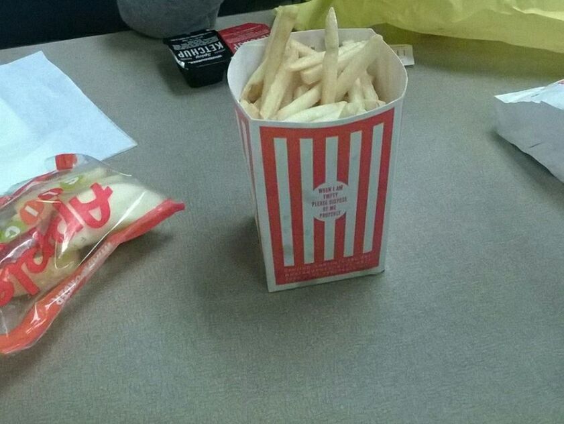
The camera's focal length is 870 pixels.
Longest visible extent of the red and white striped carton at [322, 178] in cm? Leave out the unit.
12.6

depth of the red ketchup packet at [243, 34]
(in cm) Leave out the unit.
67.3

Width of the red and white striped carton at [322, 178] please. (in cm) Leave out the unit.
7.0

